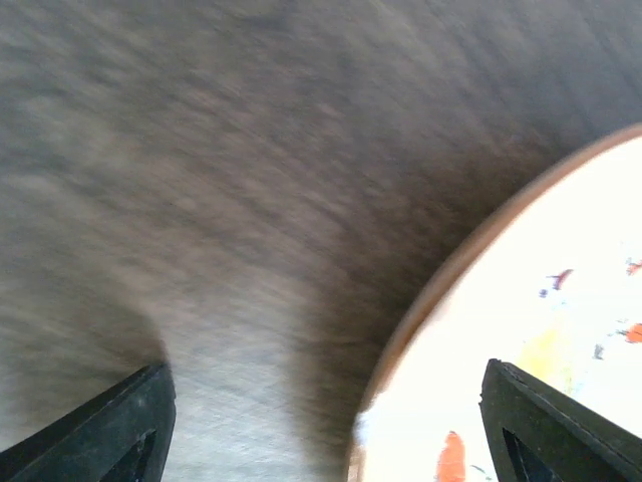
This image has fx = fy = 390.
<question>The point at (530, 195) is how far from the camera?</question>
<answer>3.7 inches</answer>
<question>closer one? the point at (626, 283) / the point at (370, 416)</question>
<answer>the point at (370, 416)</answer>
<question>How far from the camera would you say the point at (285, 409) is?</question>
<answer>4.5 inches</answer>
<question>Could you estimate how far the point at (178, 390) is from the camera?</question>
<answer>3.9 inches</answer>
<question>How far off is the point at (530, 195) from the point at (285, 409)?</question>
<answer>3.5 inches</answer>
